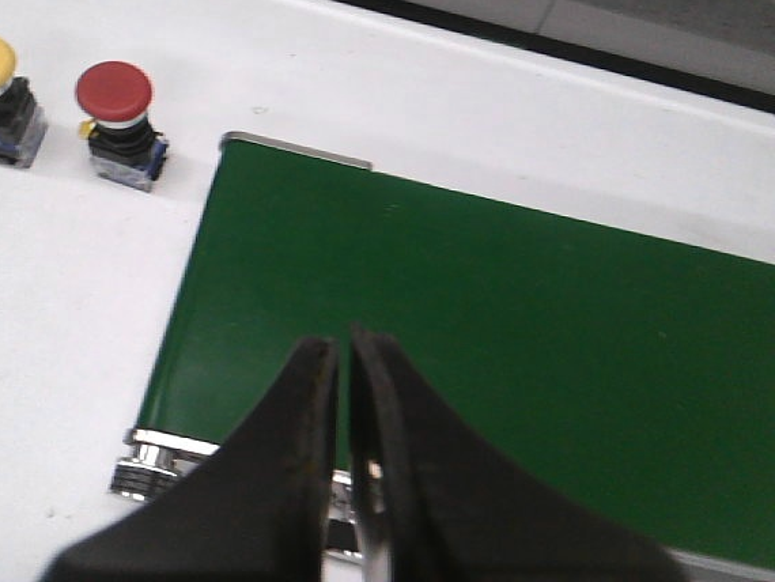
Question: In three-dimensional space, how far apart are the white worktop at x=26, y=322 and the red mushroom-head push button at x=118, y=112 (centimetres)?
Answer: Around 12.3 cm.

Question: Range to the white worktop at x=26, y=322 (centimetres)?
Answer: Around 35.5 cm.

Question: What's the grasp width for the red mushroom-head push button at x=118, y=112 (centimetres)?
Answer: Around 3.8 cm.

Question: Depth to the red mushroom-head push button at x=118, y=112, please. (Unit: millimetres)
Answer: Around 338 mm.

